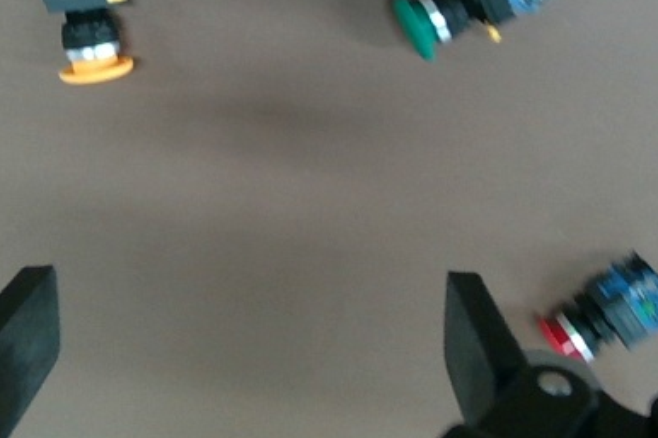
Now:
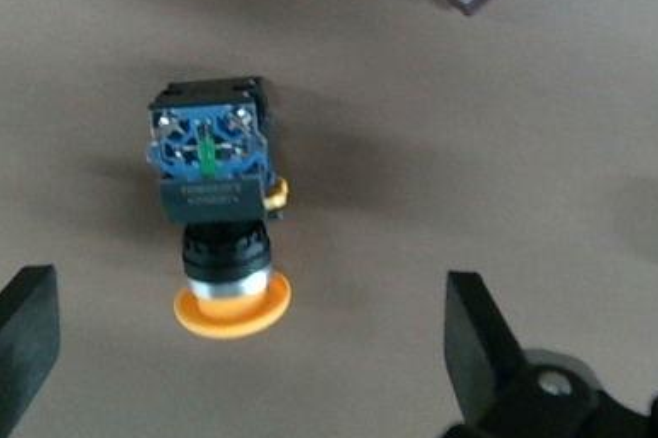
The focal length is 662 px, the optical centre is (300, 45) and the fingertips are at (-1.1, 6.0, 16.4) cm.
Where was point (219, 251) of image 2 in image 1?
[80, 28]
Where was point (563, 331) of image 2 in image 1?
[320, 95]
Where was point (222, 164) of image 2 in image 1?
out of view
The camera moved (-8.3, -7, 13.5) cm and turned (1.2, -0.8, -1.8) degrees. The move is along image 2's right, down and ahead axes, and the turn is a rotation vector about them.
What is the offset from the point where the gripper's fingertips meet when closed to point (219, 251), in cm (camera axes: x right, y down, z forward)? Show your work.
Same point in image 1: (80, 28)
Lens distortion: small
With the camera's turn undone = (80, 28) rotated by (-1.2, 0.8, 1.8) degrees = (91, 35)
Parallax in y = 35 - 251 = -216 px
Pixels from centre = 35 - 45 = -10 px
Depth = (focal length × move down - pixels from centre × move ahead) / parallax = (662 × (-7) - (-10) × 13.5) / (-216) = (-4634 - (-135)) / (-216) = -4499 / (-216) = 20.8 cm
Right of the camera = (x - centre x) × depth / focal length = (219 - 300) × 20.8 / 662 = -2.5 cm
Down from the camera = (y - centre y) × depth / focal length = (251 - 45) × 20.8 / 662 = 6.5 cm
Offset = (right, down, depth) - fingertips = (-2.5, 6.5, 20.8) - (-1.1, 6.0, 16.4) = (-1.4, 0.5, 4.4) cm
Between the fingers? no
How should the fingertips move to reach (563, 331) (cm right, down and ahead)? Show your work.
Same point in image 1: (320, 95)
Lens distortion: small
With the camera's turn undone = (320, 95) rotated by (-1.2, 0.8, 1.8) degrees = (327, 110)
Parallax in x = 327 - 563 = -236 px
Pixels from centre = 327 - 300 = 27 px
Depth = (focal length × move right - pixels from centre × move ahead) / parallax = (662 × (-8.3) - 27 × 13.5) / (-236) = (-5494.6 - 364.5) / (-236) = -5859.1 / (-236) = 24.8 cm
Right of the camera = (x - centre x) × depth / focal length = (563 - 300) × 24.8 / 662 = 9.9 cm
Down from the camera = (y - centre y) × depth / focal length = (331 - 45) × 24.8 / 662 = 10.7 cm
Offset = (right, down, depth) - fingertips = (9.9, 10.7, 24.8) - (-1.1, 6.0, 16.4) = (11.0, 4.7, 8.4) cm
Between the fingers? no
